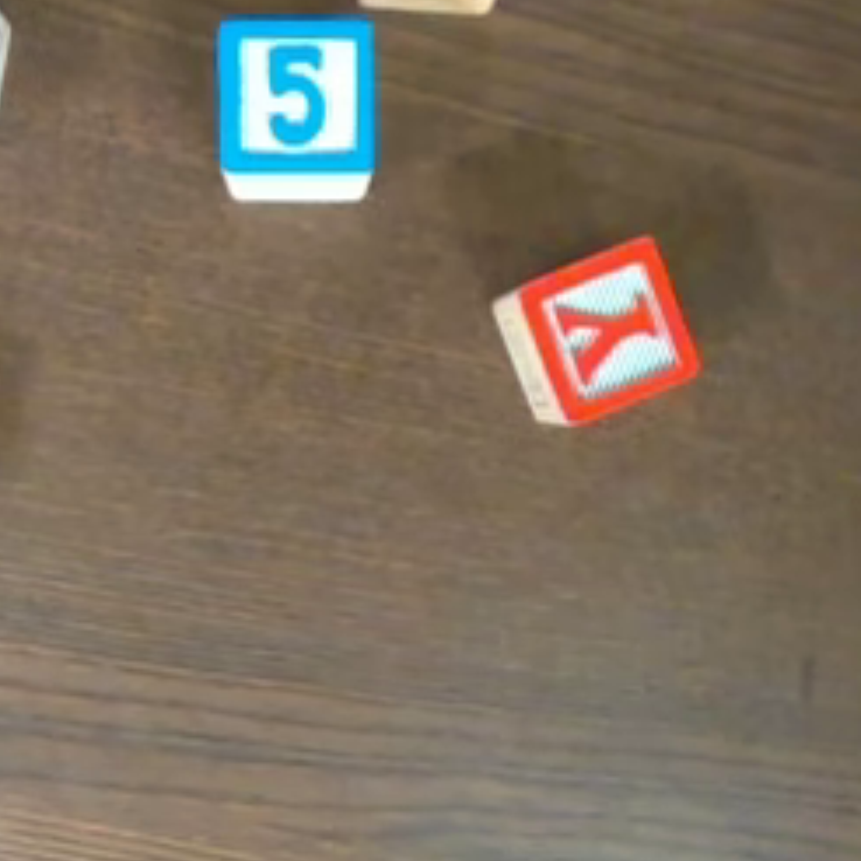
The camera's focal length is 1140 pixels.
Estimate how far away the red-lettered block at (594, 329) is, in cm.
22.9
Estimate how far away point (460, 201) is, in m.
0.253
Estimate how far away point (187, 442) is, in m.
0.255
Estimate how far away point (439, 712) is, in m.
0.265
